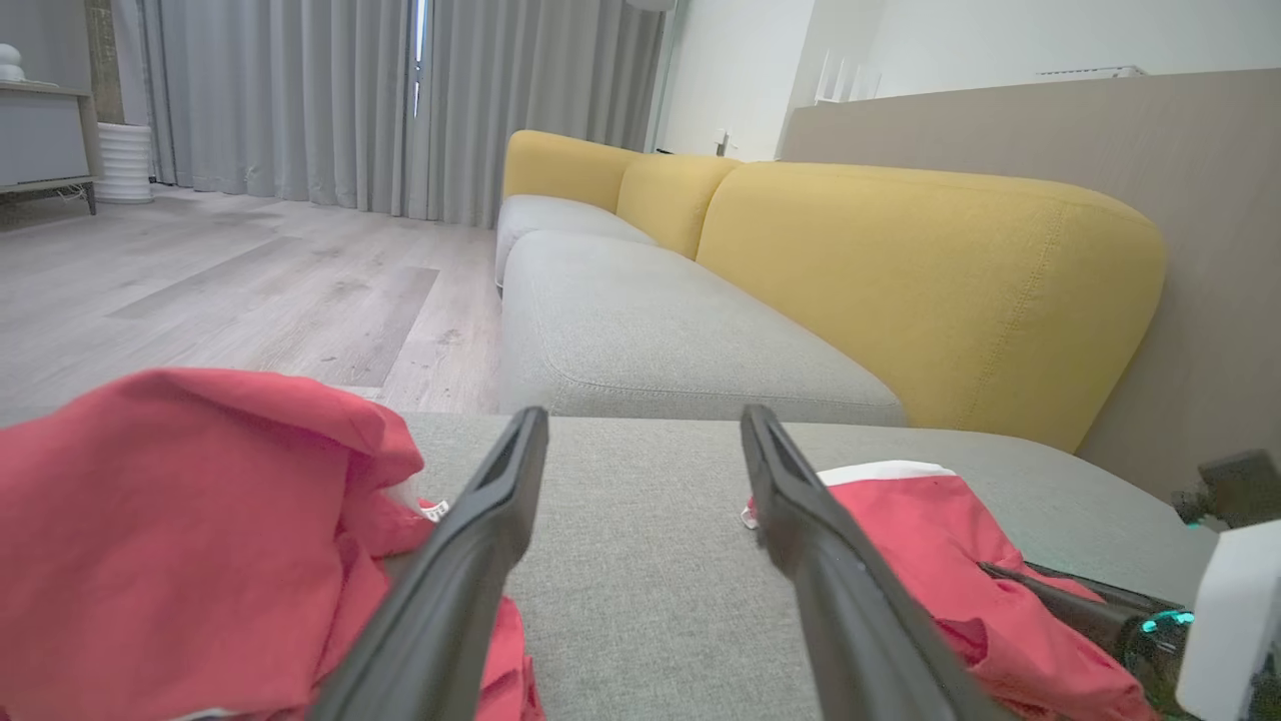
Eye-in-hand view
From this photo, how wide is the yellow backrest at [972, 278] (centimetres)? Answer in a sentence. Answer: The yellow backrest at [972, 278] is approximately 40.7 cm in width.
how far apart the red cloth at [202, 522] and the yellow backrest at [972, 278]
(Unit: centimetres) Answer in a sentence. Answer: Measured point to point, the red cloth at [202, 522] and the yellow backrest at [972, 278] are 84.4 cm apart.
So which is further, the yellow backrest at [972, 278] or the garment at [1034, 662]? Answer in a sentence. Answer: Between the yellow backrest at [972, 278] and the garment at [1034, 662], the one lying at greater depth is the yellow backrest.
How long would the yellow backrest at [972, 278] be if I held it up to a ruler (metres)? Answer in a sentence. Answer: Judging from the image, the yellow backrest at [972, 278] is about 1.096 m long.
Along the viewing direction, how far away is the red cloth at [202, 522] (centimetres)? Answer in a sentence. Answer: Along the camera's viewing axis, the red cloth at [202, 522] is 12.5 cm out.
